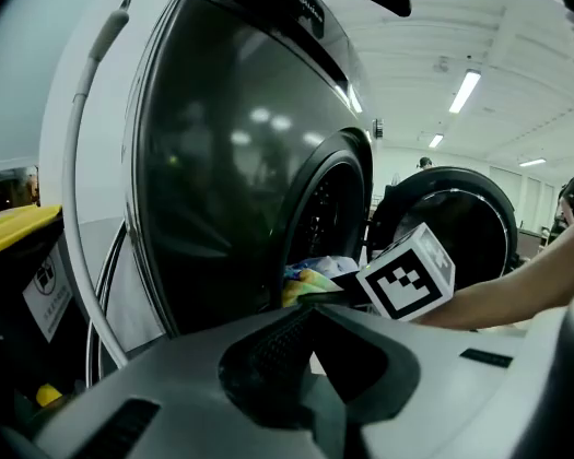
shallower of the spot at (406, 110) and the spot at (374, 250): The spot at (374, 250)
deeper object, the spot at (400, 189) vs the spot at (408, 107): The spot at (408, 107)
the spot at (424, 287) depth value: 113 mm
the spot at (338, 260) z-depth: 459 mm
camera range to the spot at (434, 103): 2003 mm
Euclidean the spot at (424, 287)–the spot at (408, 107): 4519 mm
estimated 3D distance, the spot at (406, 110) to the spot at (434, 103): 780 mm
